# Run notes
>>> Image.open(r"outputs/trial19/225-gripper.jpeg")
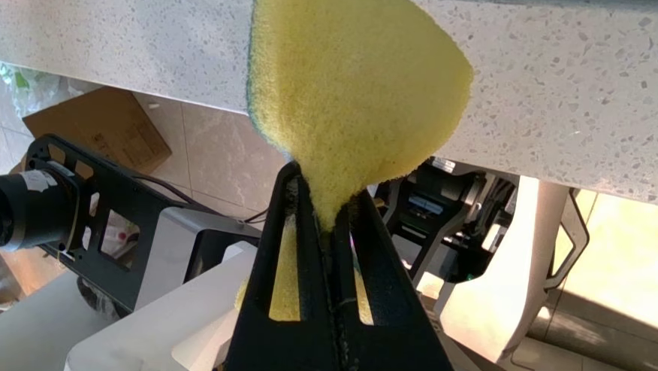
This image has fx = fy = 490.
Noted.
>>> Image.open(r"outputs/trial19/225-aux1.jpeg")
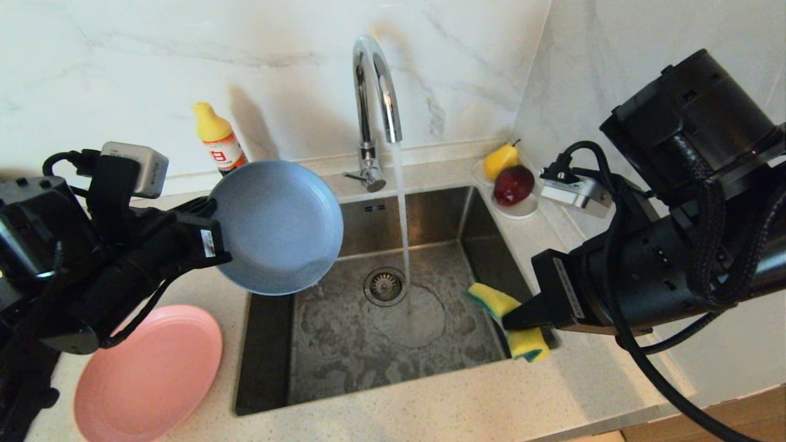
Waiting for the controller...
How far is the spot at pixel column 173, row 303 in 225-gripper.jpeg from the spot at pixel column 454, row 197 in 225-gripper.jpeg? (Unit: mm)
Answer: Roughly 825 mm
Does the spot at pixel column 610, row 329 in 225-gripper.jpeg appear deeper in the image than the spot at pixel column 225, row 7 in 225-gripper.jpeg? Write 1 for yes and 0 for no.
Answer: 1
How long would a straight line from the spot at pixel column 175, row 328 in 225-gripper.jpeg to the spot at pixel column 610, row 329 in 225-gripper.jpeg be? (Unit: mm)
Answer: Roughly 1217 mm
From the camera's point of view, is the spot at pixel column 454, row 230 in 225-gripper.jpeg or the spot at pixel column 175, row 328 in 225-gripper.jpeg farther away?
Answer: The spot at pixel column 454, row 230 in 225-gripper.jpeg
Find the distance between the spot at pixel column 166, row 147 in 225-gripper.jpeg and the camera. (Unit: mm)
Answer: Roughly 1714 mm
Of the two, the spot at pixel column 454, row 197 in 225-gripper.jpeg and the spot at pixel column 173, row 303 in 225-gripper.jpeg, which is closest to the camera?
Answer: The spot at pixel column 173, row 303 in 225-gripper.jpeg
